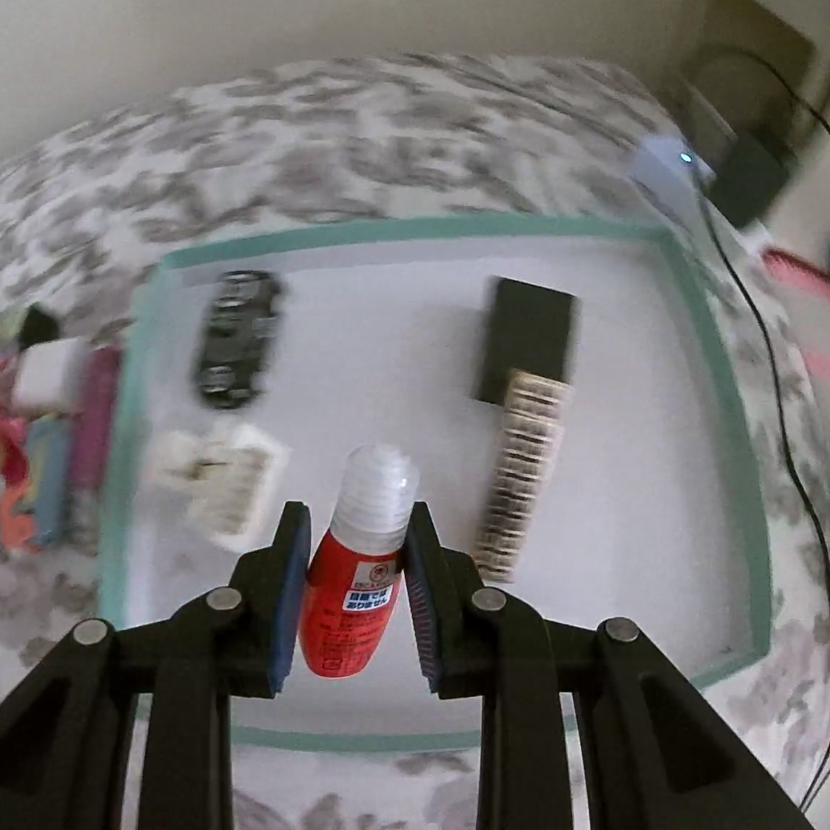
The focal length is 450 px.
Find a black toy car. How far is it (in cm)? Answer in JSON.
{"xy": [242, 317], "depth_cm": 19.8}
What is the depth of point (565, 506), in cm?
17.5
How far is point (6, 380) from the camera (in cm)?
23.4
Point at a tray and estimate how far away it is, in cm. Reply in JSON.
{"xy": [650, 516], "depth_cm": 16.6}
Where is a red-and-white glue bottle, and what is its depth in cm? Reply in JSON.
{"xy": [355, 569], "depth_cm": 11.0}
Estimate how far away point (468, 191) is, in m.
0.254
